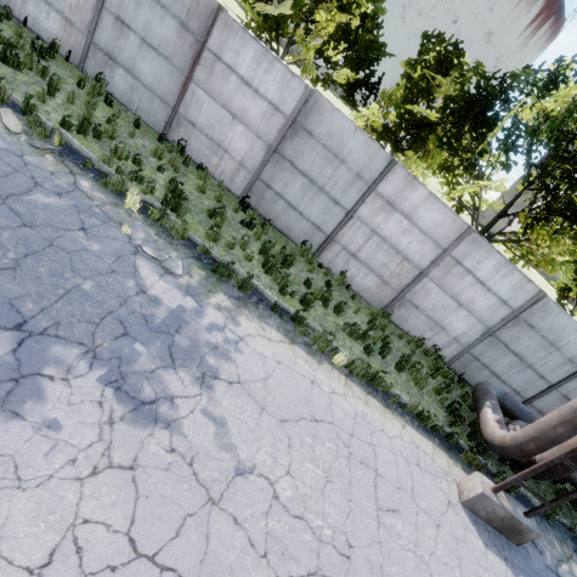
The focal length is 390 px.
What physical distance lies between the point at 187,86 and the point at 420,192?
23.4 ft

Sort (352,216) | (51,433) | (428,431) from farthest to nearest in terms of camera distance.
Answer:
(352,216), (428,431), (51,433)

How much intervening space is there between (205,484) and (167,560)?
1.03m

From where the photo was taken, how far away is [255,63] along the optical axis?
10.7 metres

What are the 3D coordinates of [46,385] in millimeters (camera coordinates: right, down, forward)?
(-2963, 1211, 4723)

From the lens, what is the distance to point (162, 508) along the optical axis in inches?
174

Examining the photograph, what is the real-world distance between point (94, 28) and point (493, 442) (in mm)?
14886

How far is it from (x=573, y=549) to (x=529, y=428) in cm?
466

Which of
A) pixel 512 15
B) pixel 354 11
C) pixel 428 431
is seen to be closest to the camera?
pixel 428 431

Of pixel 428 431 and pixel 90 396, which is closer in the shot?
pixel 90 396

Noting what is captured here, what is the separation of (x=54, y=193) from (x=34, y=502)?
5587mm

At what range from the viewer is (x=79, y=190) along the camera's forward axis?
796cm

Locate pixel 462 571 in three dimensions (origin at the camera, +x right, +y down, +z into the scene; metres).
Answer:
(3.15, 5.14, 6.53)

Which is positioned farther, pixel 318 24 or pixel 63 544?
pixel 318 24

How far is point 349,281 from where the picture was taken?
12630mm

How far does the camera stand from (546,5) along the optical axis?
64.1 m

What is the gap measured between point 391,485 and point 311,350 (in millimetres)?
3231

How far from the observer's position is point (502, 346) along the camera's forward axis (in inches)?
480

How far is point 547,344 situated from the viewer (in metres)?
11.8

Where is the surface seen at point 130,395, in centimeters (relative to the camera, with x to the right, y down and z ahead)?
(-218, 150, 529)

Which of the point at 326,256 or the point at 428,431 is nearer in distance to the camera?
the point at 428,431

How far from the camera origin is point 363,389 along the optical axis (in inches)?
351

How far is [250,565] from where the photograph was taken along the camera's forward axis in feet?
14.8
